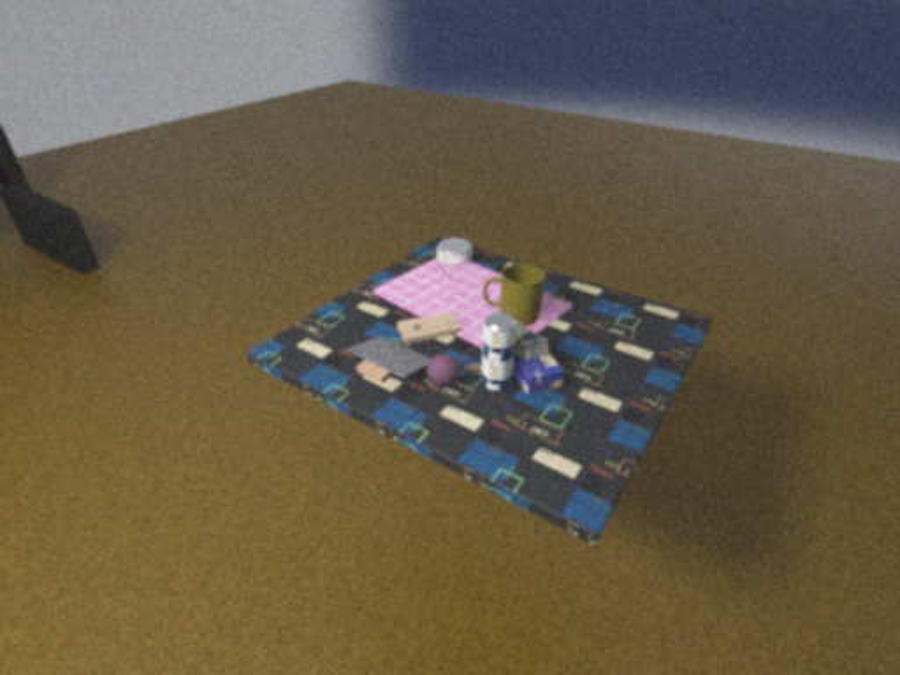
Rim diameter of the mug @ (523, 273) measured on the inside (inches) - 3.2 inches
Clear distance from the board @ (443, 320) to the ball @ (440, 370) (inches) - 4.1 inches
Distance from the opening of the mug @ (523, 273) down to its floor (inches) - 3.8 inches
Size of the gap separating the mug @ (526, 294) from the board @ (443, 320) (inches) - 2.8 inches
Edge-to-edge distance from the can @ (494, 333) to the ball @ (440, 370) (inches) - 1.5 inches
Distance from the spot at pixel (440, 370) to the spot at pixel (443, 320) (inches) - 7.9 inches
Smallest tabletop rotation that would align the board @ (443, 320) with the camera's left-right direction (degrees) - 20 deg
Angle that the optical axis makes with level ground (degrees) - 35 deg
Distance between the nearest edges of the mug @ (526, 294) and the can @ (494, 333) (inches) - 6.0 inches
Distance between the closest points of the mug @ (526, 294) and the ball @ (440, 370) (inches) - 7.7 inches
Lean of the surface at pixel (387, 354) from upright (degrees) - 77 deg
